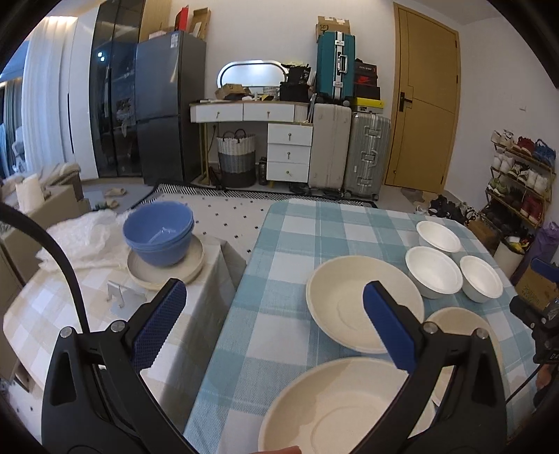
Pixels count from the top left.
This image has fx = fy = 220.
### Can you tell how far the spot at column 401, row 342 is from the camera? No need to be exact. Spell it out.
Six centimetres

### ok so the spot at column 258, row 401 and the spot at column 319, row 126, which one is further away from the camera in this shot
The spot at column 319, row 126

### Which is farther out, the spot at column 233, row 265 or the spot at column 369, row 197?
The spot at column 369, row 197

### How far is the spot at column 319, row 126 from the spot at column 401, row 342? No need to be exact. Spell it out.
One hundred sixty-four centimetres

